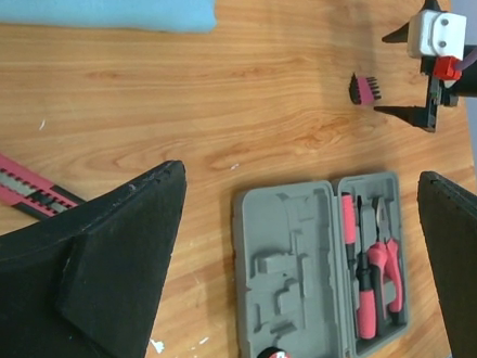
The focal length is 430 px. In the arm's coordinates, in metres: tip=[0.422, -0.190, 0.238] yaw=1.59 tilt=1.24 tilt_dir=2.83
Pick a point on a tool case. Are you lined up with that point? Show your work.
Tool case: at (298, 294)
Where the gripper would land, going straight down: (89, 194)
Offset right in the picture ≈ 0.203 m
Offset up in the picture ≈ -0.085 m
Picture right, in the arm's axes = (cos(yaw), sin(yaw)) = (cos(1.59), sin(1.59)) = (-0.019, 1.000)
Picture up, in the arm's axes = (-sin(yaw), cos(yaw)) = (-1.000, -0.019)
Move = offset right × picture right + offset up × picture up = 0.203 × (-0.019, 1.000) + (-0.085) × (-1.000, -0.019) = (0.081, 0.205) m
Goal = tip + move = (0.422, -0.190) + (0.081, 0.205) = (0.503, 0.015) m
Length of the move = √(0.081² + 0.205²) = 0.220 m
Lined up (within 0.02 m)? 0.220 ≥ 0.02, so no
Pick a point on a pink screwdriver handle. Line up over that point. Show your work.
Pink screwdriver handle: at (365, 312)
Where the gripper would land, going straight down: (89, 194)
Offset right in the picture ≈ 0.309 m
Offset up in the picture ≈ -0.114 m
Picture right, in the arm's axes = (cos(yaw), sin(yaw)) = (cos(1.59), sin(1.59)) = (-0.019, 1.000)
Picture up, in the arm's axes = (-sin(yaw), cos(yaw)) = (-1.000, -0.019)
Move = offset right × picture right + offset up × picture up = 0.309 × (-0.019, 1.000) + (-0.114) × (-1.000, -0.019) = (0.108, 0.311) m
Goal = tip + move = (0.422, -0.190) + (0.108, 0.311) = (0.530, 0.121) m
Length of the move = √(0.108² + 0.311²) = 0.329 m
Lined up to begin with (within 0.02 m)? 0.329 ≥ 0.02, so no
